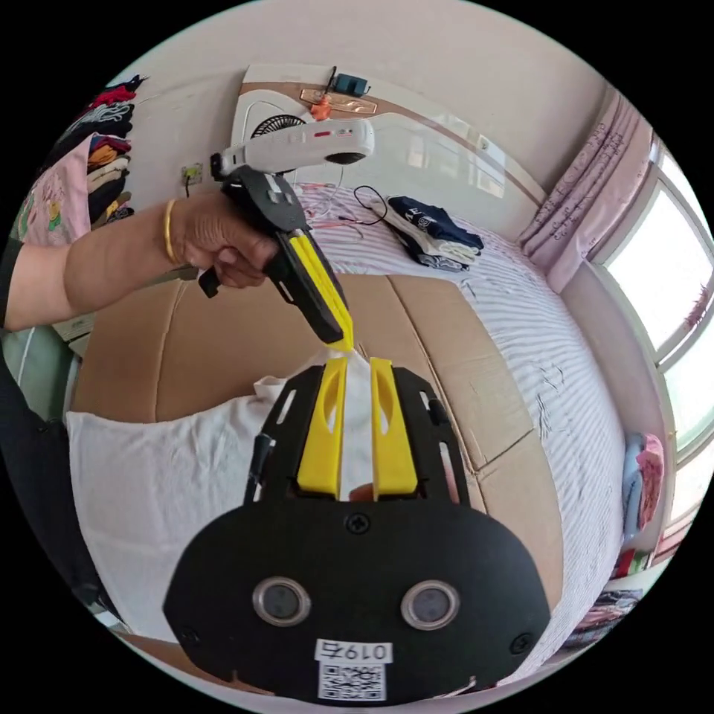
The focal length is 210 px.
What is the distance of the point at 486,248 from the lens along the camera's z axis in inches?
44.15

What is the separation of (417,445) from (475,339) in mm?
632

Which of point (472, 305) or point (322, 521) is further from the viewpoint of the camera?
point (472, 305)

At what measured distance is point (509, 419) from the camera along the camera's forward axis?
1.539ft

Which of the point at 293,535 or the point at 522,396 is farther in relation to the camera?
the point at 522,396

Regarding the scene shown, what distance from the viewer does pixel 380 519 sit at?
0.149ft

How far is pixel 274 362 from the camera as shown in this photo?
0.387 m

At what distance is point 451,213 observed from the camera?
3.821ft

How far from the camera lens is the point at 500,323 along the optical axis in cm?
73.0

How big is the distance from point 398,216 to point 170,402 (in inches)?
39.37

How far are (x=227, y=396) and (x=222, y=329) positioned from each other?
15.0cm

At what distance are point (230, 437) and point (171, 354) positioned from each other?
0.735ft

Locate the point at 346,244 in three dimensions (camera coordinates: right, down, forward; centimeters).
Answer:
(-3.0, -41.8, 67.2)

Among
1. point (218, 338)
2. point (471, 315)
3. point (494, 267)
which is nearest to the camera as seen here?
point (218, 338)

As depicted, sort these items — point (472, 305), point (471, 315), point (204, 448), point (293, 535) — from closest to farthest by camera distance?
point (293, 535) → point (204, 448) → point (471, 315) → point (472, 305)

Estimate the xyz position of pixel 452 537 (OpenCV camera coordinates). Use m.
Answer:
(0.025, 0.045, 0.040)

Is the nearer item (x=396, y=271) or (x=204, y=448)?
(x=204, y=448)

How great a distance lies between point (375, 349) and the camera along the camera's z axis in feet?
1.536

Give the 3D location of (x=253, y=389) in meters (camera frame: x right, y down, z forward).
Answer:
(-0.183, 0.047, 0.348)

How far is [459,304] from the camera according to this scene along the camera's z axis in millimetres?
660

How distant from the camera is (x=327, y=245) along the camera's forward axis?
0.641 m

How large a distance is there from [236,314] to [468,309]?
714 mm

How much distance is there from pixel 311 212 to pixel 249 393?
77.4 centimetres
